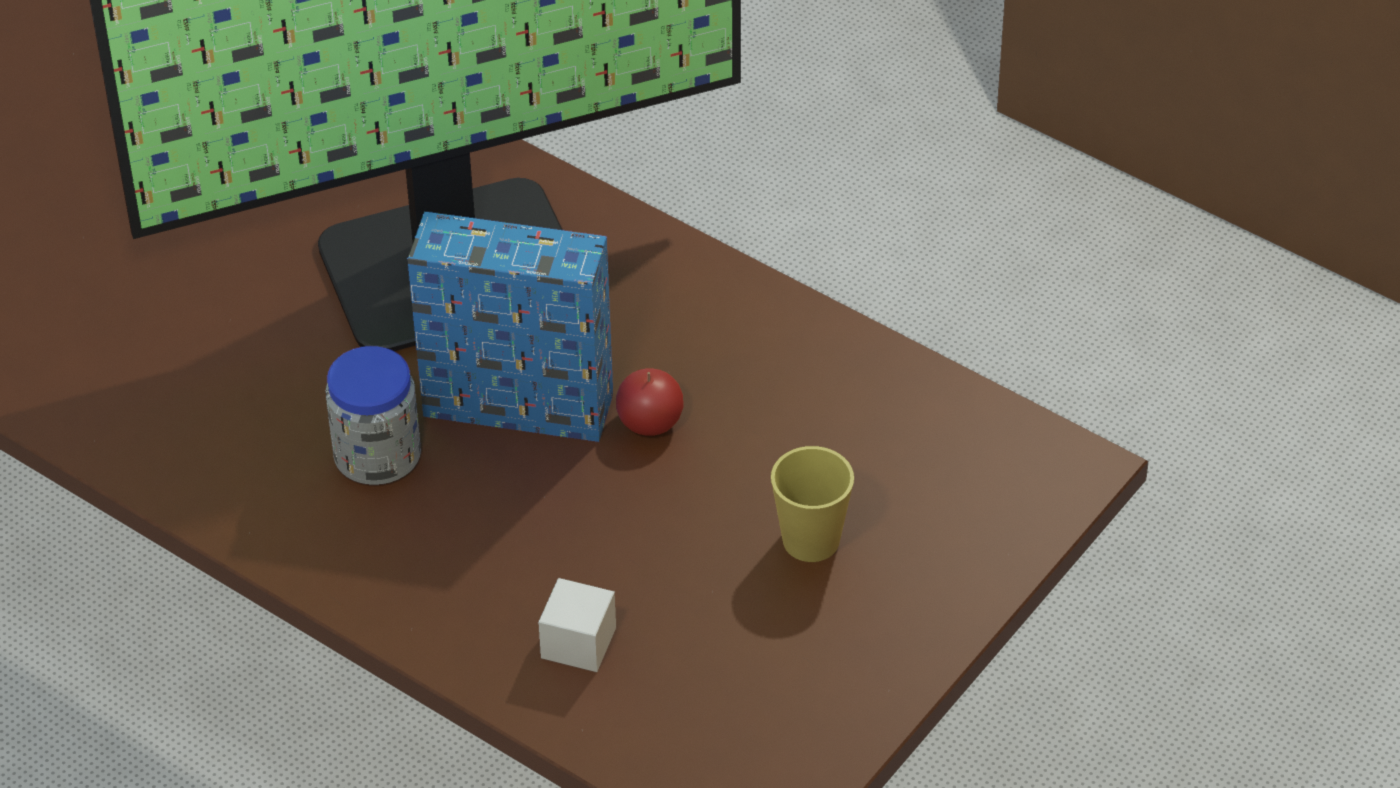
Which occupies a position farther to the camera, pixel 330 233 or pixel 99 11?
pixel 330 233

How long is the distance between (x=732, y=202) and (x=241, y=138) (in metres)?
1.341

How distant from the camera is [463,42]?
3156 mm

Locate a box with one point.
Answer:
(512,325)

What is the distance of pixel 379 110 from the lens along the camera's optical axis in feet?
10.425

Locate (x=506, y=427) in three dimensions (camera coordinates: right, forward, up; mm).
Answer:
(-172, 3218, -30)

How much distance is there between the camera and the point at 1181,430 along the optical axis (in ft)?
13.627

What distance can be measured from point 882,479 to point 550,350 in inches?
12.35

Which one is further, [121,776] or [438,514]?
[121,776]

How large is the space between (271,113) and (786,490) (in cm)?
55.2

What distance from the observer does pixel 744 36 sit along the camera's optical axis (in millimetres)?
4613

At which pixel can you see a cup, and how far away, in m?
(812, 500), 3.127 m

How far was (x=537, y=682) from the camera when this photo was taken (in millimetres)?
3028

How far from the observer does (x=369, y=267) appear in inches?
131.60

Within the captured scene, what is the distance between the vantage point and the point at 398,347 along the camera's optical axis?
3280 millimetres

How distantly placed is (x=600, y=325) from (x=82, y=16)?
771 mm

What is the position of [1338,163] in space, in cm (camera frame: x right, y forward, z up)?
(74.0, 419.6, 26.7)

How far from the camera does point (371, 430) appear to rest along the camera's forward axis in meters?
3.117

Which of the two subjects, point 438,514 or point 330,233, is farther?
point 330,233
